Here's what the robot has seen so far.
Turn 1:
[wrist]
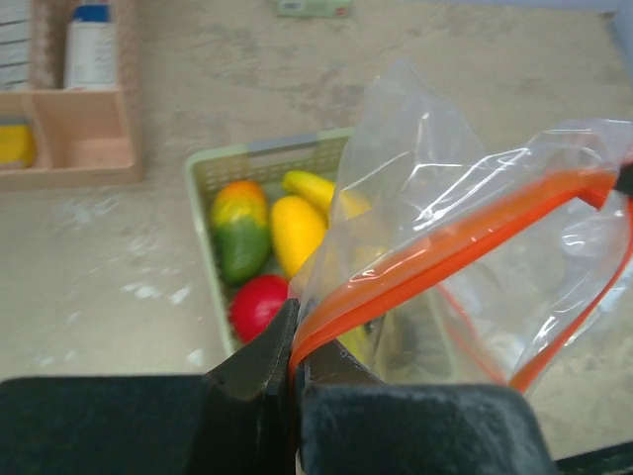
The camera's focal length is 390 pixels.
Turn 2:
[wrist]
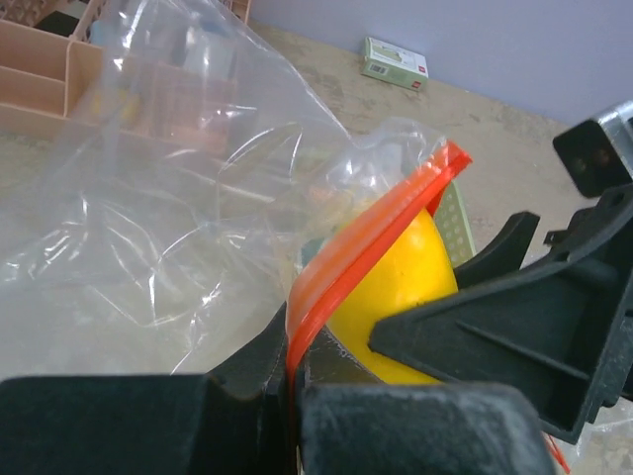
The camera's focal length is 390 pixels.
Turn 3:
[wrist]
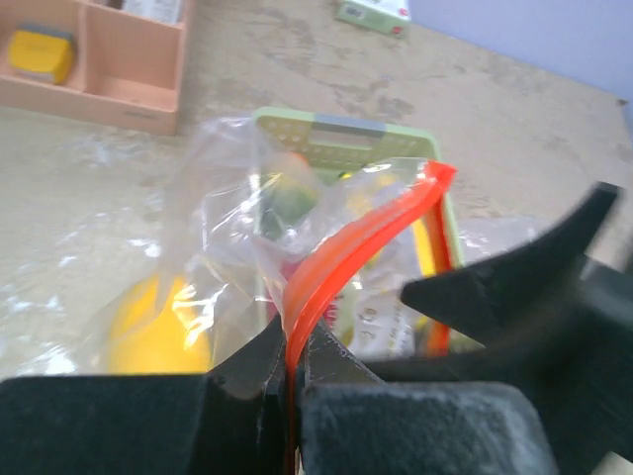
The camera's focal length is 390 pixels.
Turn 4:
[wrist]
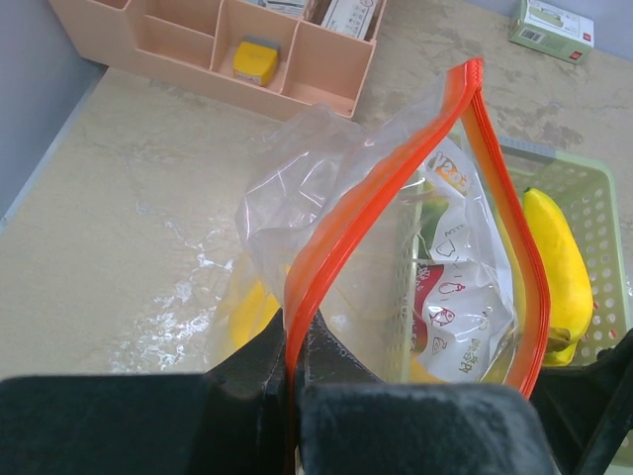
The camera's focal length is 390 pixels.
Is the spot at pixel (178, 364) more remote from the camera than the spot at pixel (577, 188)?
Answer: No
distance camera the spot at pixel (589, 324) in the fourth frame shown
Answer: 0.367 metres
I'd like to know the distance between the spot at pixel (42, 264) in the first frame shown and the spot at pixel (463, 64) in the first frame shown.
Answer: 0.645 metres
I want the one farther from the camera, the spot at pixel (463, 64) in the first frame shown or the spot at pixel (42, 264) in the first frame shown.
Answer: The spot at pixel (463, 64) in the first frame shown
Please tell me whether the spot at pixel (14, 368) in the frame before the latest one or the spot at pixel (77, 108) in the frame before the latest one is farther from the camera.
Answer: The spot at pixel (77, 108) in the frame before the latest one
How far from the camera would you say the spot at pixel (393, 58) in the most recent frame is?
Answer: 0.515 metres
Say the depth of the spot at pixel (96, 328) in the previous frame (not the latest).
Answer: 0.328 metres
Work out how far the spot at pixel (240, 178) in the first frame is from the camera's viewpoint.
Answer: 0.439 metres
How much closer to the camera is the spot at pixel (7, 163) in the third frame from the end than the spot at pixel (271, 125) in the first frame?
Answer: 0.120 metres
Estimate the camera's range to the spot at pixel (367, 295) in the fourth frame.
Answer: 0.399 metres
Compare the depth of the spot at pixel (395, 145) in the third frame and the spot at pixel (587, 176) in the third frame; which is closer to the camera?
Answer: The spot at pixel (395, 145) in the third frame
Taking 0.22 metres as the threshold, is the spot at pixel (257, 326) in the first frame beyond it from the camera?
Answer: Yes
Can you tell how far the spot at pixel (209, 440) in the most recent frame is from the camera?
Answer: 0.036 metres
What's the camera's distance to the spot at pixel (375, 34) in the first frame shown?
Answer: 0.596 metres
